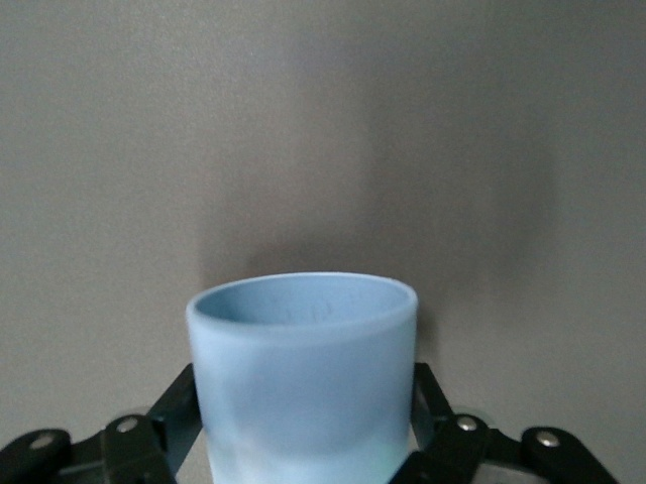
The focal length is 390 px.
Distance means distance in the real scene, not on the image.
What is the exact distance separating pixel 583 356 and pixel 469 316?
55mm

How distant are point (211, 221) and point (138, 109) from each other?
0.061 meters

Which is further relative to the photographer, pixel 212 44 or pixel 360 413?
pixel 212 44

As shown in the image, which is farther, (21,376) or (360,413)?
(21,376)

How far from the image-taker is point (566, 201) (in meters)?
0.175

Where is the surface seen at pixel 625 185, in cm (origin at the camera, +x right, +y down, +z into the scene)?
(13.5, -2.6, 17.5)

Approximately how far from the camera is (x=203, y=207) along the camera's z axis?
6.99 inches

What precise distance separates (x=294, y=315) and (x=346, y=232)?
0.044 m

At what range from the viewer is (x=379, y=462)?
0.388 feet

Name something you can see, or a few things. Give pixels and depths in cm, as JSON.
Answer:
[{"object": "cup", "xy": [303, 372], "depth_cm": 10.4}]

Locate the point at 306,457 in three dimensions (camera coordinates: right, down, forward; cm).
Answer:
(-0.6, 6.0, 10.9)

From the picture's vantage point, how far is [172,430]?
120mm

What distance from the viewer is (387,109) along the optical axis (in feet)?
0.577

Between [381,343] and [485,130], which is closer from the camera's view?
[381,343]

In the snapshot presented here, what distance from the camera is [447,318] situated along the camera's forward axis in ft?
0.580

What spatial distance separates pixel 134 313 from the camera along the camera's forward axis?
0.586ft

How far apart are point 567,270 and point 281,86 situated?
0.507ft

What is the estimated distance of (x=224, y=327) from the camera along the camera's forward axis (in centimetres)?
11.1
